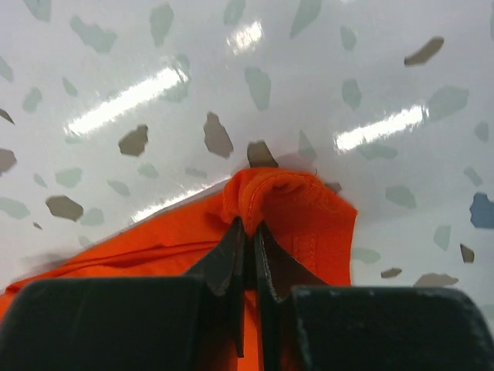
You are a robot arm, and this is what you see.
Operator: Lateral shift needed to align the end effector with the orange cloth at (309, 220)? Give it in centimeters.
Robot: 2.8 centimetres to the right
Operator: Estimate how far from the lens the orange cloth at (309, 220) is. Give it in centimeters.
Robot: 14.5 centimetres
